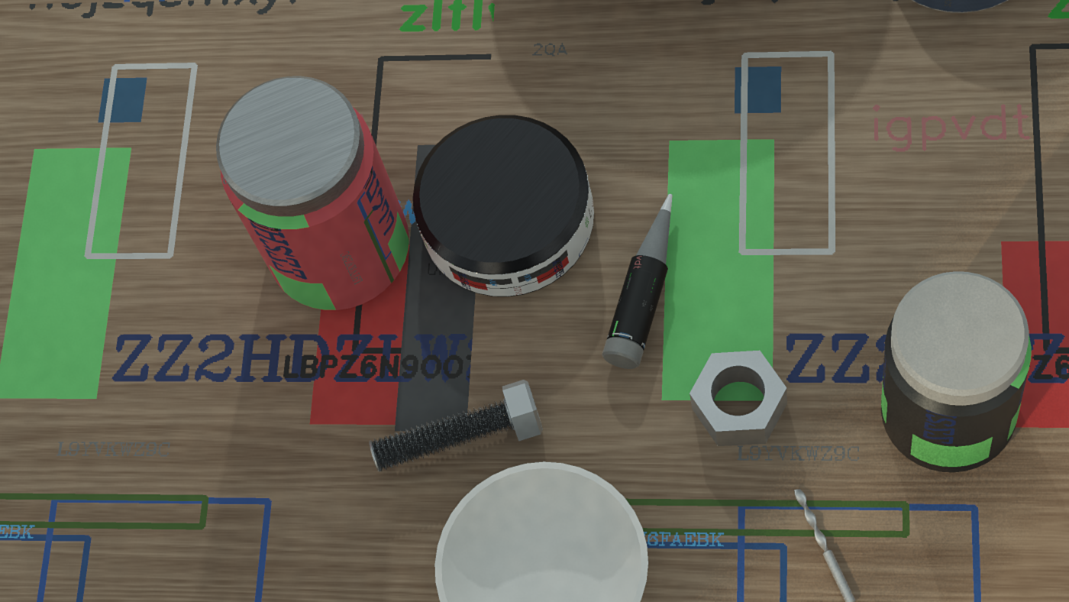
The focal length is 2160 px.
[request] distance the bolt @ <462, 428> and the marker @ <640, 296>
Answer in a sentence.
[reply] My estimate is 0.105 m.
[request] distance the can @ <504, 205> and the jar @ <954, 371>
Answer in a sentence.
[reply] My estimate is 0.240 m.
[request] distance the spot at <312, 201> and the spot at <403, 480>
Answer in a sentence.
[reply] My estimate is 0.148 m.
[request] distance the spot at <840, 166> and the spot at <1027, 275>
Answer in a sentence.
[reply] My estimate is 0.105 m.
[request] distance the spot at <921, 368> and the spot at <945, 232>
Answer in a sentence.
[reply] My estimate is 0.148 m.
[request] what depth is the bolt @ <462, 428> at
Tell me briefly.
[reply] 1.002 m from the camera.
